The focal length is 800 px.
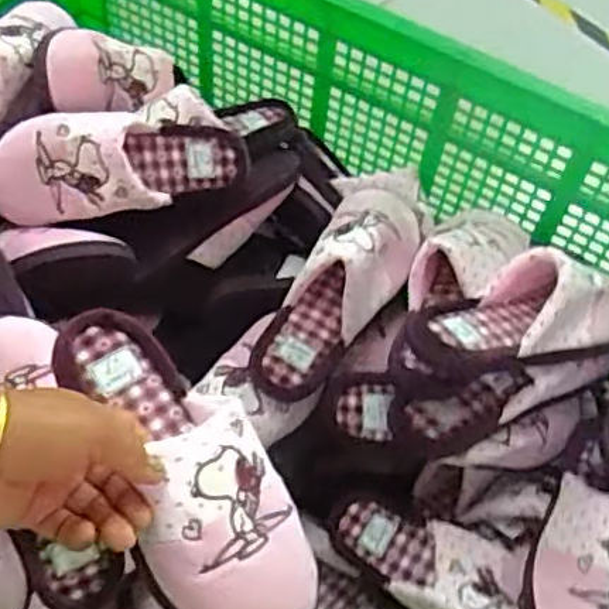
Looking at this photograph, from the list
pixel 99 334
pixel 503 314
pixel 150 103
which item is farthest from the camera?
pixel 150 103

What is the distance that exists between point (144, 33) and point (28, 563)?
24.48 inches

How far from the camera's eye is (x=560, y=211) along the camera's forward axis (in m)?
0.811

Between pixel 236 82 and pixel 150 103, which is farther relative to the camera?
pixel 236 82

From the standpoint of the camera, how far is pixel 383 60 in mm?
801

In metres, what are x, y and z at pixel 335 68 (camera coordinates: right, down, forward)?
(0.033, -0.249, 0.841)

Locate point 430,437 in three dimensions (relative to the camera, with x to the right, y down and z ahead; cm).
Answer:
(10.9, 11.6, 69.9)

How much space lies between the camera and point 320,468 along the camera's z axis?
3.091 ft

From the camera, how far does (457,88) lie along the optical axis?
780mm

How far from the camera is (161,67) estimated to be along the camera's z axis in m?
0.825

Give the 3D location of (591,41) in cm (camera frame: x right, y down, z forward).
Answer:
(56.8, -52.1, 159.7)

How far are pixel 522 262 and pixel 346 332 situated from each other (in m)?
0.170

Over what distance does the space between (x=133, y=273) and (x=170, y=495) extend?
1.074 ft

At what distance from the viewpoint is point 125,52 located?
79.4 cm

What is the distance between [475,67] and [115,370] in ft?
1.477

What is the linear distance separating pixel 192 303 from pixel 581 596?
1.506ft

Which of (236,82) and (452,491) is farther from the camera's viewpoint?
(236,82)

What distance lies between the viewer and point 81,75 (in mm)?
775

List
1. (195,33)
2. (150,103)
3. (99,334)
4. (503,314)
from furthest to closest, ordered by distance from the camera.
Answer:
(195,33)
(150,103)
(503,314)
(99,334)

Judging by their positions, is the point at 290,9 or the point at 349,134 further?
the point at 349,134

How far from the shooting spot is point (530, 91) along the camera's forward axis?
743 millimetres

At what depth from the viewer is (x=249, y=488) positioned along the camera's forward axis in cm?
51.0

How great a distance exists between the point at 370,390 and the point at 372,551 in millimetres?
151
